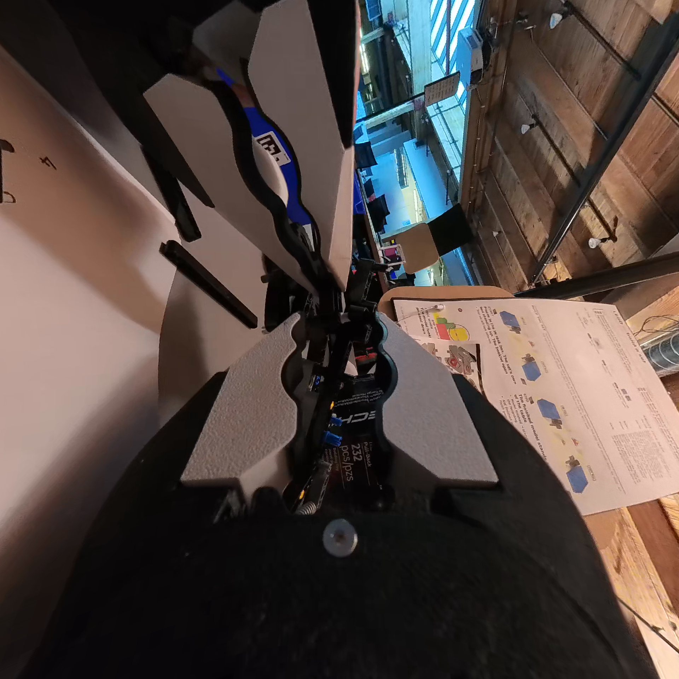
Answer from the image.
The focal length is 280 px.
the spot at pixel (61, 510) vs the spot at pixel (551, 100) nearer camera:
the spot at pixel (61, 510)
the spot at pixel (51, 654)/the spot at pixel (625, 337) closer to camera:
the spot at pixel (51, 654)
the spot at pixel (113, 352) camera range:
11.7 centimeters
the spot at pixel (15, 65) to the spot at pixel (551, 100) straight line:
536.7 centimeters
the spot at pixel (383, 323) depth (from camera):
12.0 centimeters
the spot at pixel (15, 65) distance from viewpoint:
11.0 centimeters
